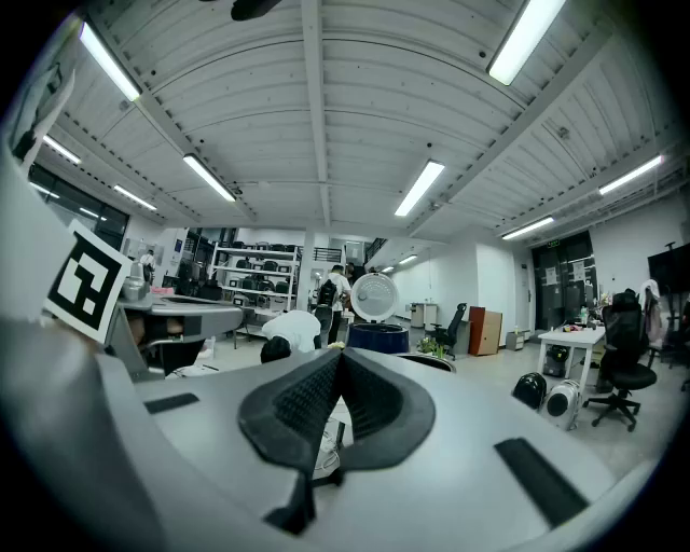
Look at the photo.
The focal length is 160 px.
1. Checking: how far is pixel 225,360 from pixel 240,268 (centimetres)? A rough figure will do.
Close to 196 centimetres.
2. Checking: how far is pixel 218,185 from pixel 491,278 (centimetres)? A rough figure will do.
Close to 548 centimetres.
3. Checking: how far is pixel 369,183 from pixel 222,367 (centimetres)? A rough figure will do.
Close to 344 centimetres.
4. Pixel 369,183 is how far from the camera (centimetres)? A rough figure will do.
Somewhere near 245 centimetres.
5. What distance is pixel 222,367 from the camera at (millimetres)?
Estimated at 1643 millimetres.
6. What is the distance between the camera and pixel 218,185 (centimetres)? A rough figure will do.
Pixel 218,185 sits about 197 centimetres away.
